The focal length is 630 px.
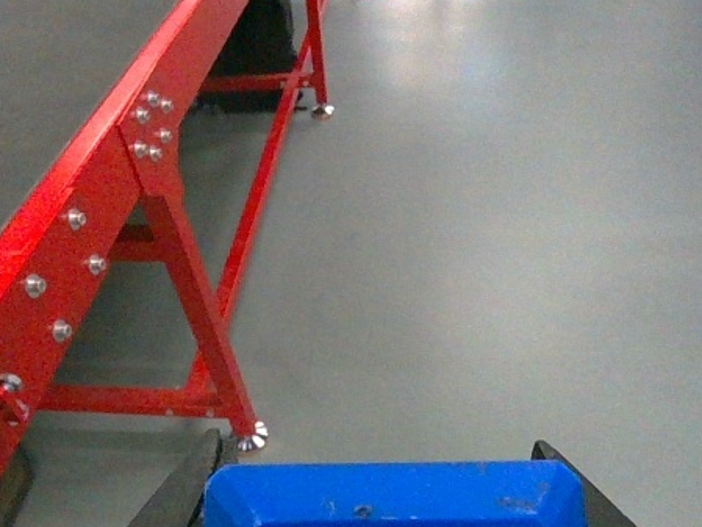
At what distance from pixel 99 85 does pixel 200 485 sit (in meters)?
0.738

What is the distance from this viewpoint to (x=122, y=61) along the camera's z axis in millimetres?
774

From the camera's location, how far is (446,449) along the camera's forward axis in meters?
1.223

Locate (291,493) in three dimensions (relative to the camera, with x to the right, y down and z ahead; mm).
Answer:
(-7, 26, 68)

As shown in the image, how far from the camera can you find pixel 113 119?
0.661m

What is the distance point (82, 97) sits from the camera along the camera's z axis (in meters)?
0.705

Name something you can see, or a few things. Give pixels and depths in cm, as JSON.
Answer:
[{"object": "red-framed table", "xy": [113, 190], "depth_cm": 65.4}]

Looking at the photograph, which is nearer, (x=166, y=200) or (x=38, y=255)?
(x=38, y=255)

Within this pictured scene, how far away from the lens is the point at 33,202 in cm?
54.8

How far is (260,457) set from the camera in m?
1.235

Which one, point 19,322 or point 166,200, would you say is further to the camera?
point 166,200

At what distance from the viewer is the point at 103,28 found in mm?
871

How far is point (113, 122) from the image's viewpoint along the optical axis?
2.162ft

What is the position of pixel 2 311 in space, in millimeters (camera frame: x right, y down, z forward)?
(-259, 36, 457)

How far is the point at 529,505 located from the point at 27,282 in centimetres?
50.0

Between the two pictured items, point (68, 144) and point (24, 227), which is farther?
point (68, 144)

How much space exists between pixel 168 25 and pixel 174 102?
125 mm
